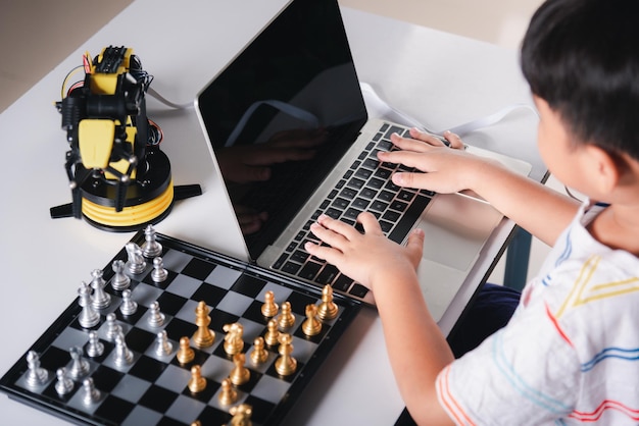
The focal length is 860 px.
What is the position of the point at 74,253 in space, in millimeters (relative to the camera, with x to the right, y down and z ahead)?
(-367, 60, 1281)

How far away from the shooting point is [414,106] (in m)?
1.59

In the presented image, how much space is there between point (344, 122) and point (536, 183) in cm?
34

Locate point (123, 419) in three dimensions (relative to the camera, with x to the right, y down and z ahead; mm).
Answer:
(-231, 243, 1007)

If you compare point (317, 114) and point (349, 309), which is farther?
point (317, 114)

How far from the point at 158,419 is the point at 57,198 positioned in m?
0.51

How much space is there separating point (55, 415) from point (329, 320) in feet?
1.19

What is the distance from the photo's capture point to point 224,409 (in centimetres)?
102

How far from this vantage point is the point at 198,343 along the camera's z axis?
3.60 ft

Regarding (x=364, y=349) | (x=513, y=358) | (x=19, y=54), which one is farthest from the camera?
(x=19, y=54)

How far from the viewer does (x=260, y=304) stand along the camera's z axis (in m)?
1.16

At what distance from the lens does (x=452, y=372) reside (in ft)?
3.34

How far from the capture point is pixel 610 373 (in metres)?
0.99

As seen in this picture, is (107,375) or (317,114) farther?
(317,114)

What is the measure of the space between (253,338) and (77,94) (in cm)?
45

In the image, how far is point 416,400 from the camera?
1044mm

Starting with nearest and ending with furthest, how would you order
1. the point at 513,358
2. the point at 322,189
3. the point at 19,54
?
1. the point at 513,358
2. the point at 322,189
3. the point at 19,54

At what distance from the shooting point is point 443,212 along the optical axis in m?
1.36

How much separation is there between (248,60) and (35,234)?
43 cm

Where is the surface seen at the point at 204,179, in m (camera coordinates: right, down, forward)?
(-0.19, -0.05, 1.42)

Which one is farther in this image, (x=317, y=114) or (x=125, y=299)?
(x=317, y=114)

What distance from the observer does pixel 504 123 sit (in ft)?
5.08

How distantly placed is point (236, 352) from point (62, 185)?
0.50 metres
